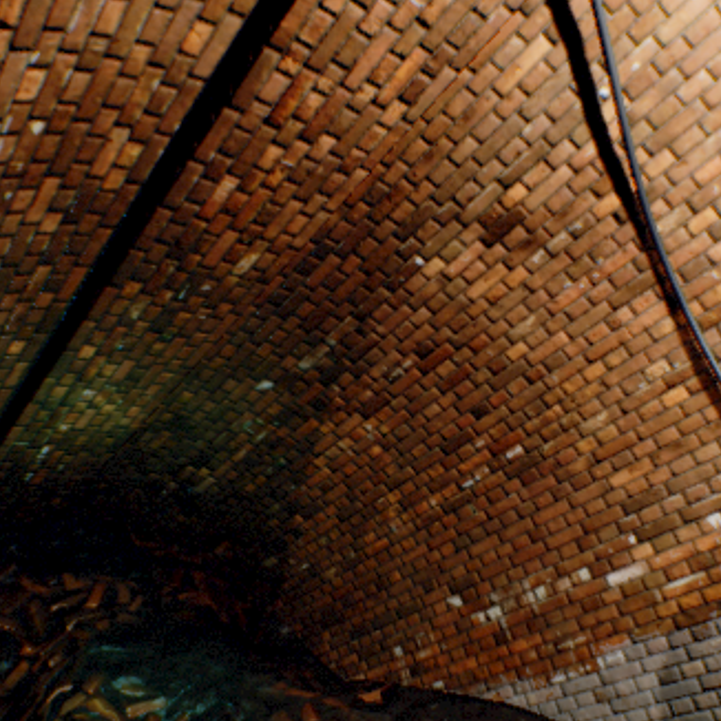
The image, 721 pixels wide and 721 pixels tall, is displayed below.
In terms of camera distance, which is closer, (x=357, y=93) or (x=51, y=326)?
(x=357, y=93)

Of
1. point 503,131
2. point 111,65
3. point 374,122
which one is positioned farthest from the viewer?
point 503,131

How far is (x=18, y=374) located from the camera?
14.9 feet

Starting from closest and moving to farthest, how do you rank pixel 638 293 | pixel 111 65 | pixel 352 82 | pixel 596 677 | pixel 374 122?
pixel 111 65
pixel 352 82
pixel 374 122
pixel 638 293
pixel 596 677

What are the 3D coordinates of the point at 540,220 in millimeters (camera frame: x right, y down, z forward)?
(988, -729, 3943)

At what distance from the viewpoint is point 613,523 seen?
426 centimetres

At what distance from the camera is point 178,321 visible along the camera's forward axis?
14.2 feet

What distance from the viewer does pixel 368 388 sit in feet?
16.2

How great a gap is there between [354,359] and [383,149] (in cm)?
160

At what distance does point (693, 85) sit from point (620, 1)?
0.52 meters

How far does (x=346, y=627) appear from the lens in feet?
19.4

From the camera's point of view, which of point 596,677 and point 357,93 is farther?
point 596,677

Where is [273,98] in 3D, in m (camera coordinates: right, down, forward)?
(-0.35, -1.05, 3.19)

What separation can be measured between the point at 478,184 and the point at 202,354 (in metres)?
2.03

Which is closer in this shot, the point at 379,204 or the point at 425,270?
the point at 379,204

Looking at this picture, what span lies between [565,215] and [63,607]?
4.69m

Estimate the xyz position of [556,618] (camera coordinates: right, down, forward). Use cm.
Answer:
(133, 175, 449)

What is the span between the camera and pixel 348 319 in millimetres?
4610

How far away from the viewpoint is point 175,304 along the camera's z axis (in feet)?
13.7

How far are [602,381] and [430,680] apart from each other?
275 centimetres

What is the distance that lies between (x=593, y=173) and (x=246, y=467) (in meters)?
3.47

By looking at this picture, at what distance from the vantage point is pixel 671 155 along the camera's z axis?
3.58 metres

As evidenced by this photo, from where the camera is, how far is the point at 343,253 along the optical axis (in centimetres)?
424
